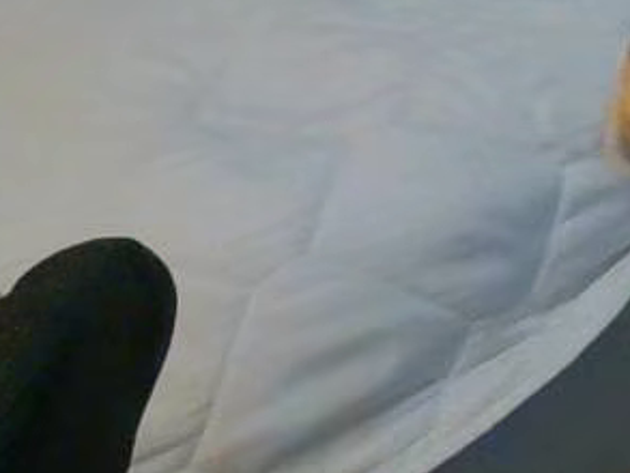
Q1. Which is nearest the camera out of the spot at pixel column 183, row 168 and the spot at pixel column 18, row 435?
A1. The spot at pixel column 18, row 435.

Q2. Work out how far the spot at pixel column 173, row 35 is from the camera's viewpoint. (Unit: centimeters) Round it. Spell it out.
A2. Fifty-eight centimetres.

Q3. Depth to the spot at pixel column 196, row 280, please. (Unit: centimeters) Round it. Spell it out.
A3. Forty-two centimetres.

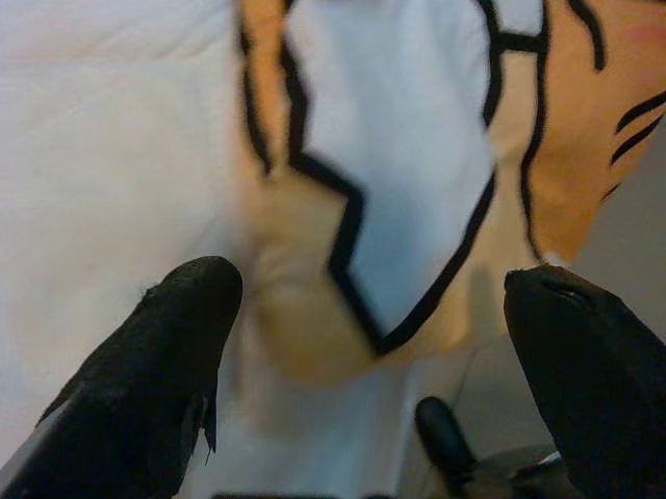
Q4. Which is nearest the camera out of the spot at pixel column 336, row 363 and the spot at pixel column 51, row 259?
A4. The spot at pixel column 51, row 259.

Q5. Work out how far the spot at pixel column 434, row 130 is from the camera's viewpoint. (Unit: centimeters) Round it. Spell it out.
A5. Twelve centimetres.

Q6. Depth to the spot at pixel column 145, row 460, please. (Unit: centimeters) Round it. Spell it out.
A6. Six centimetres.

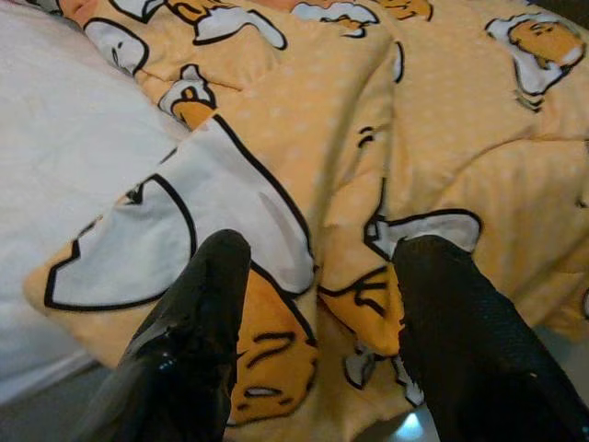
Q7. Which is nearest the camera out of the spot at pixel column 232, row 365 and the spot at pixel column 531, row 37?
A7. The spot at pixel column 232, row 365.

Q8. Work out how far the spot at pixel column 130, row 59 is from the camera's viewpoint. (Unit: centimeters) Round it. Spell it out.
A8. Forty-three centimetres.

Q9. Depth to the spot at pixel column 315, row 110, please. (Unit: centimeters) Round it. Spell it out.
A9. Thirty-two centimetres.

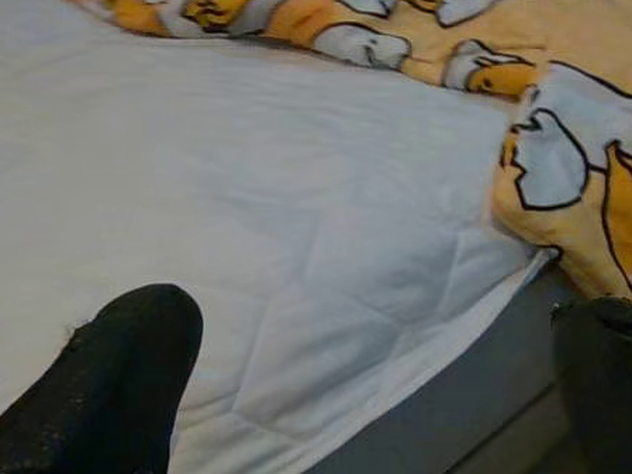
Q10. Which is nearest the camera out of the spot at pixel column 69, row 6 and the spot at pixel column 574, row 359?
A10. The spot at pixel column 574, row 359.

Q11. Work out how far the spot at pixel column 308, row 78 is from the camera's viewpoint. (Unit: centimeters) Round it. Spell it out.
A11. Seventy centimetres.

Q12. Depth to the spot at pixel column 28, row 213, please. (Unit: centimeters) Round it. Spell it out.
A12. Fifty-one centimetres.

